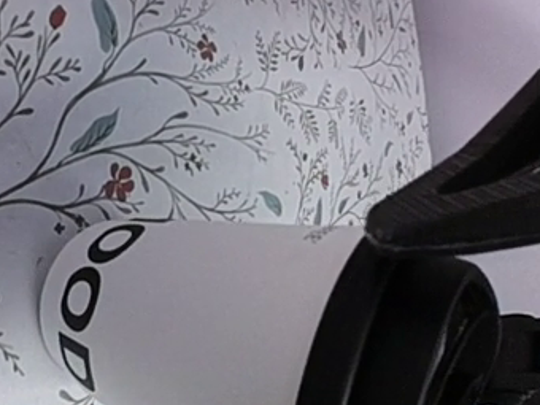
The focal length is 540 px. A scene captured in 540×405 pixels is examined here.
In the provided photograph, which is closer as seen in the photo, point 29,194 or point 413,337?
point 413,337

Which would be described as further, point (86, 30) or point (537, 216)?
point (86, 30)

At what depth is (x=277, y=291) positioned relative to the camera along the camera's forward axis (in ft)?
0.36

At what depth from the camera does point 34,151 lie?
0.548 feet

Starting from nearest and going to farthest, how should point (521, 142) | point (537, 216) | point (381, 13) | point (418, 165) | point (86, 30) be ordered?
point (537, 216)
point (521, 142)
point (86, 30)
point (381, 13)
point (418, 165)

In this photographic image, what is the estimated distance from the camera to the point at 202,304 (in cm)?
11.9

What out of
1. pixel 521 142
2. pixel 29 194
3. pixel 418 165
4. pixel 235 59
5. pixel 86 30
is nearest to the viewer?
pixel 521 142

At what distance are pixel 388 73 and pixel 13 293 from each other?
42.9 centimetres

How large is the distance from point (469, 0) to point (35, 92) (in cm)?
61.1

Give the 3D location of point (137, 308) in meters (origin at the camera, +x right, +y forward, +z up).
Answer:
(-0.033, 0.131, -0.027)

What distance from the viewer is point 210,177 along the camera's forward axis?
0.25 m

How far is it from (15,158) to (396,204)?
0.12 metres

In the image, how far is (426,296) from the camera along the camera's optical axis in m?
0.10

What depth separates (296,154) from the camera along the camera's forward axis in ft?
1.08

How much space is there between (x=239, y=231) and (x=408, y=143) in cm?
45.5

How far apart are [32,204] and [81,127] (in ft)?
0.12

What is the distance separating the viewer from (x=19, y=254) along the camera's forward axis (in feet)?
0.53

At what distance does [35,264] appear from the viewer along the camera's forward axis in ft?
0.55

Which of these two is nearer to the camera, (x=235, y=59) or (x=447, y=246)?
(x=447, y=246)

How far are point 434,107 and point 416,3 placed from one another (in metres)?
0.14

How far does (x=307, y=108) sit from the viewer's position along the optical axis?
345mm

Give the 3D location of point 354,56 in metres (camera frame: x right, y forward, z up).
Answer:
(0.070, 0.426, 0.118)

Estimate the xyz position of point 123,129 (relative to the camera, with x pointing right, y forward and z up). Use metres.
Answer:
(-0.057, 0.204, 0.028)
